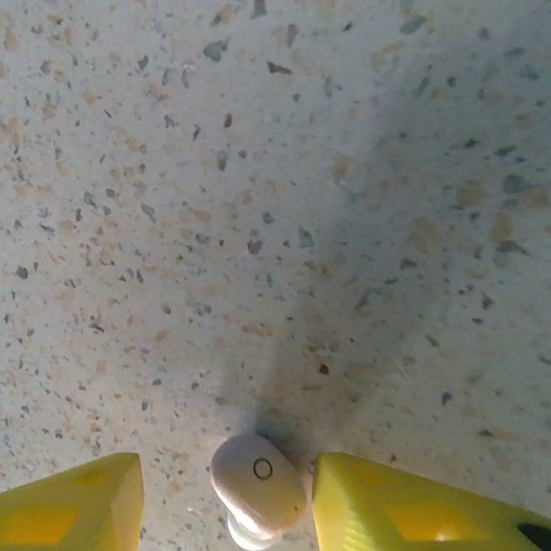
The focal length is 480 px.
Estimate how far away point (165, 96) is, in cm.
8.9
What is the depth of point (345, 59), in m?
0.074
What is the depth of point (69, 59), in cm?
9.5
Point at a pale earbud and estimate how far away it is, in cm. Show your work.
Location: (255, 485)
Endpoints: (239, 436), (278, 539)
Apparent span = √((278 − 239)² + (539 − 436)²) = 110 px
Actual span ≈ 2.2 cm
Distance = focal length × actual span / apparent span = 480 × 2.2 / 110 = 9.6 cm
